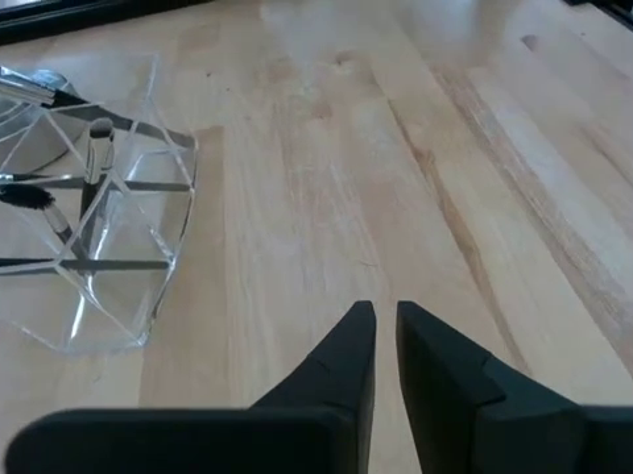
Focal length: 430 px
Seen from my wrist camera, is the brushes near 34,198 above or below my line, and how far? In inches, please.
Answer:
Up: 0.8 inches.
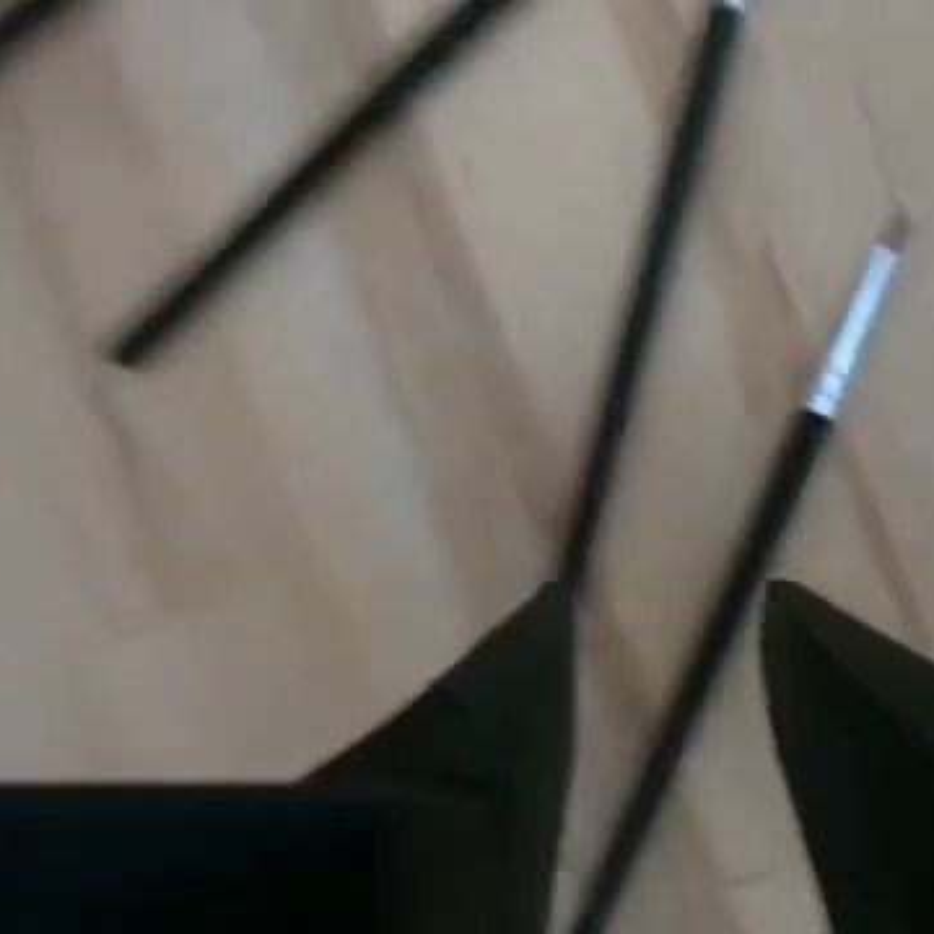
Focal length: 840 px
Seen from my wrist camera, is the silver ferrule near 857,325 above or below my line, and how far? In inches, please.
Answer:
Up: 1.1 inches.
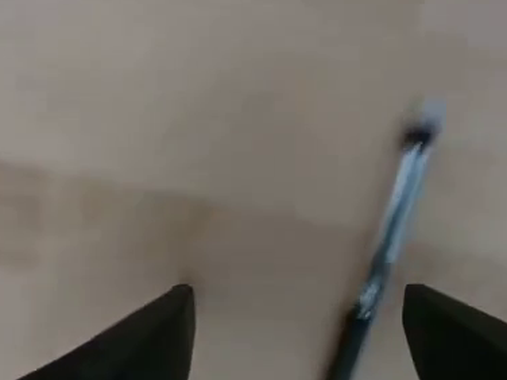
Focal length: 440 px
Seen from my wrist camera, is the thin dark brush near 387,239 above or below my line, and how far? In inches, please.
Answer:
Up: 0.5 inches.
